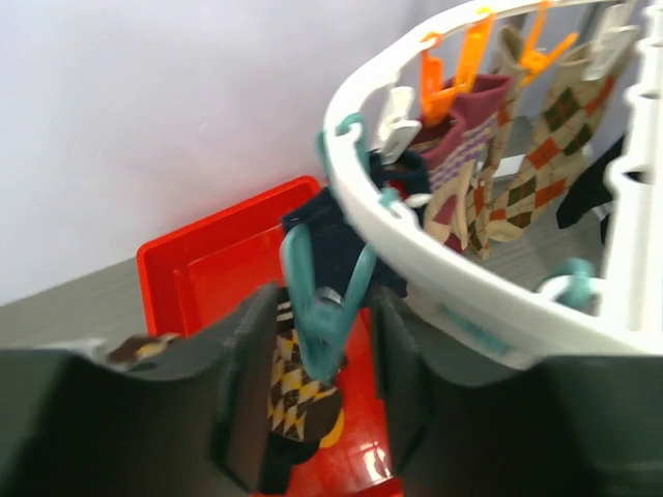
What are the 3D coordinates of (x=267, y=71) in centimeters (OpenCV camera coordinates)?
(-7.5, -20.2, 46.4)

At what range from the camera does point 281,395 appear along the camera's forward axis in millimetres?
455

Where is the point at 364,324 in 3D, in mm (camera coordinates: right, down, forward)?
(44, 108, 573)

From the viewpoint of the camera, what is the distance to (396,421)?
0.313ft

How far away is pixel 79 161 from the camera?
492 millimetres

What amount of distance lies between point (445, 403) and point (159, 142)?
0.53m

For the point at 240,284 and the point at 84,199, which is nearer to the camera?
the point at 84,199

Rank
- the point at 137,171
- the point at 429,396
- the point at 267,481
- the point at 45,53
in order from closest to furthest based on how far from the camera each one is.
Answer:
the point at 429,396 < the point at 45,53 < the point at 267,481 < the point at 137,171

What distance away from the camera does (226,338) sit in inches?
3.64

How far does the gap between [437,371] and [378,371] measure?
0.185 feet

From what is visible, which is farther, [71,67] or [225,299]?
[225,299]

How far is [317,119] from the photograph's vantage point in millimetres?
550

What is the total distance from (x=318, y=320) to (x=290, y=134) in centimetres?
44.8

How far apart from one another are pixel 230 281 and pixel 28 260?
313 millimetres

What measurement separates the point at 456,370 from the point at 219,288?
60.2cm

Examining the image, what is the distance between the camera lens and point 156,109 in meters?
0.46

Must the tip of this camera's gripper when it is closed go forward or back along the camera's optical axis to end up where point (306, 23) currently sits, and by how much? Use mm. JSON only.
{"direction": "forward", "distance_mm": 278}

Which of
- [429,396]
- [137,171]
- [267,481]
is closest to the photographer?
[429,396]

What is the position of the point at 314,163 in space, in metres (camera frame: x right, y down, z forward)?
(-0.029, -0.131, 0.625)

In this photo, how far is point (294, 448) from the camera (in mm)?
484

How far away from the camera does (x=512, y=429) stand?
0.04 meters

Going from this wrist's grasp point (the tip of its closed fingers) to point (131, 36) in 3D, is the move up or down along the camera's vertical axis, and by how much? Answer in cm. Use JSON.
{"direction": "up", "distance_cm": 22.2}

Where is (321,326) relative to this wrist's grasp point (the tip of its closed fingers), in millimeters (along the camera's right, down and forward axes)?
(-2, 12, 5)

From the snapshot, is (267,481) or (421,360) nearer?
(421,360)

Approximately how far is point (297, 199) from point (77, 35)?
13.19 inches

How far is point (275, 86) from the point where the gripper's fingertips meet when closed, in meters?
0.40

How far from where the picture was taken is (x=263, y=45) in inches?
17.08
